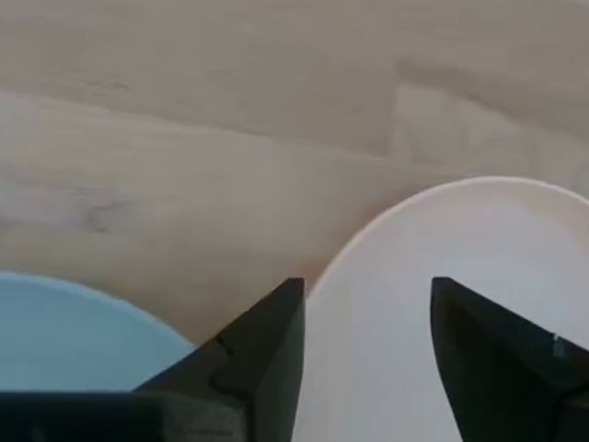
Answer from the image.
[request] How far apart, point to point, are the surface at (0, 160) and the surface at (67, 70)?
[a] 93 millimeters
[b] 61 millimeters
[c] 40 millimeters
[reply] [c]
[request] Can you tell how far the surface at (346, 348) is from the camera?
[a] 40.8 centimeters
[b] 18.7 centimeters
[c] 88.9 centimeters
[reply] [b]
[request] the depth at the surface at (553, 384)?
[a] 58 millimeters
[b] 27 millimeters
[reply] [a]
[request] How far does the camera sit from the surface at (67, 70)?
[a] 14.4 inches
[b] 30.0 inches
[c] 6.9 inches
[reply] [c]
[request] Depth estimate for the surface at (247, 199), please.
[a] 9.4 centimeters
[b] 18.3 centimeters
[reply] [b]
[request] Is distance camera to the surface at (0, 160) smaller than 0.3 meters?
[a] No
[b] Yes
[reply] [b]
